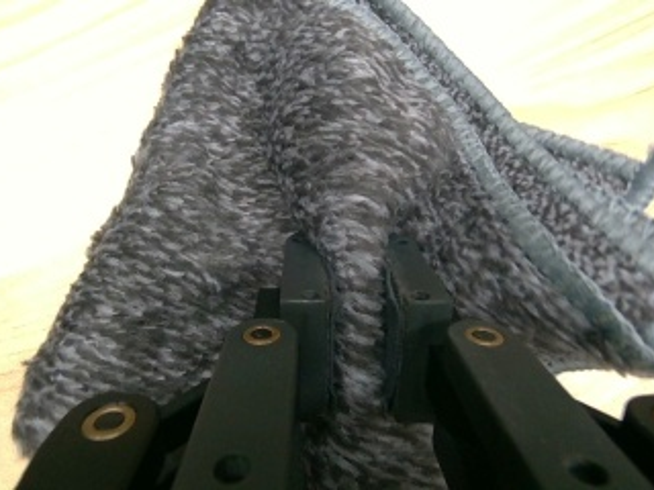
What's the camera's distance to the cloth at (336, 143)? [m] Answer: 0.099 m.
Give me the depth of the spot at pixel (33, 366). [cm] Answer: 9.8 cm.
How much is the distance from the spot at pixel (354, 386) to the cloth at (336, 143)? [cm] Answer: 5.2 cm.
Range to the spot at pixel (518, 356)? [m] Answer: 0.069 m.
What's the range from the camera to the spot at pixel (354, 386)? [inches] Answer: 3.4 in.
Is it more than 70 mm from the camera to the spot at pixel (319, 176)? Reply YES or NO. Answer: YES.
